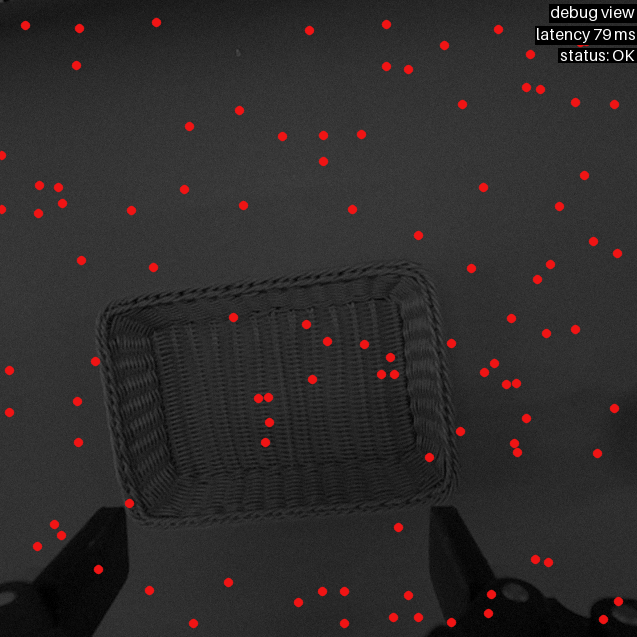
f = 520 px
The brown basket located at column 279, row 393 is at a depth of 55.3 cm.
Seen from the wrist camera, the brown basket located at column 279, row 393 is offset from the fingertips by 2.5 cm left.
